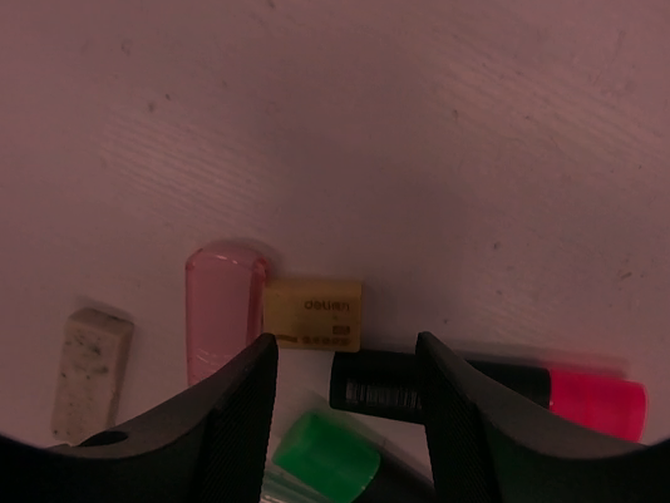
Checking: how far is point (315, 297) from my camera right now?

16.0 centimetres

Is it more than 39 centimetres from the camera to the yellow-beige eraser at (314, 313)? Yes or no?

No

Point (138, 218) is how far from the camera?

16.9 centimetres

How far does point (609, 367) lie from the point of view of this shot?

16.6 centimetres

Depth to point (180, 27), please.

15.0 centimetres

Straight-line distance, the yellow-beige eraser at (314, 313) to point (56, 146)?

10.1 centimetres

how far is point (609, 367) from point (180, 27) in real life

17.9 centimetres

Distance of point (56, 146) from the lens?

16.5 centimetres

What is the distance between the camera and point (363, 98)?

14.9 centimetres

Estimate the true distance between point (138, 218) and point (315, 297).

6.6 centimetres

